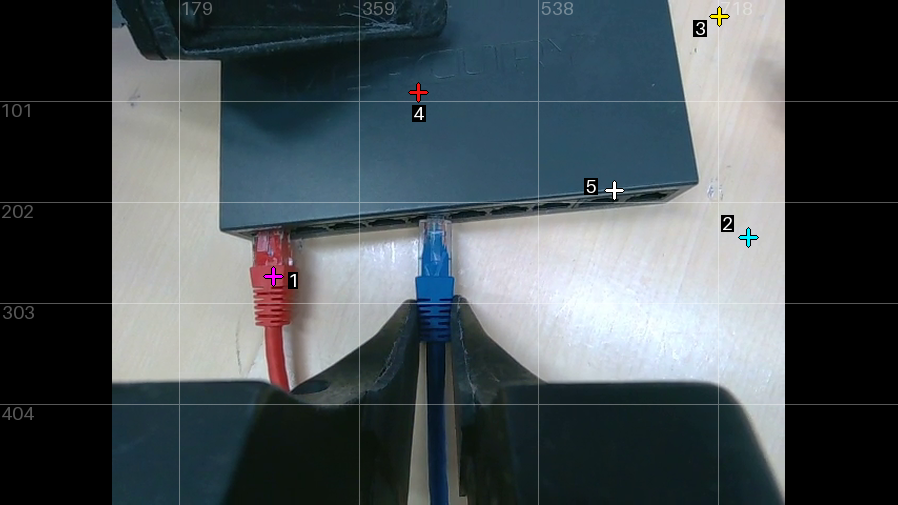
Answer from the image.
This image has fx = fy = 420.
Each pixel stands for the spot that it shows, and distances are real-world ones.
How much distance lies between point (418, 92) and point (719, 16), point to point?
12.3 centimeters
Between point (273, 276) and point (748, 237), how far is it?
16.9 centimeters
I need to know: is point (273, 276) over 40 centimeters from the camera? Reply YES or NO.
NO
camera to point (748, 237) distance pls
14.7 centimeters
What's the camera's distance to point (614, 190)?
13.0 centimeters
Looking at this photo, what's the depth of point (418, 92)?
14.0 centimeters
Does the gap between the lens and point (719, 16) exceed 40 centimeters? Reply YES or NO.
NO
